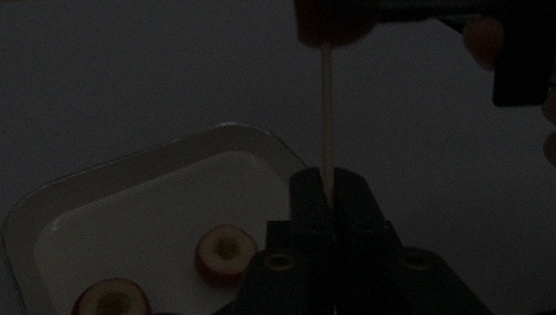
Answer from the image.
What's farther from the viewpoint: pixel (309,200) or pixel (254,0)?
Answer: pixel (254,0)
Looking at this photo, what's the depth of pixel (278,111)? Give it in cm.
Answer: 29.2
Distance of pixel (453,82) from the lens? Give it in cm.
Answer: 36.7
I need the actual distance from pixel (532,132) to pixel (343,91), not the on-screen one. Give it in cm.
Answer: 16.9
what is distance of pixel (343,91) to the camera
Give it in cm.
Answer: 32.5
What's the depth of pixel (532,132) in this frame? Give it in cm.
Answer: 33.1
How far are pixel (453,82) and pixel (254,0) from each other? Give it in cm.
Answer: 21.9
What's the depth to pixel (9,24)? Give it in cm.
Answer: 31.0
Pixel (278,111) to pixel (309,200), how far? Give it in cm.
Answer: 20.9
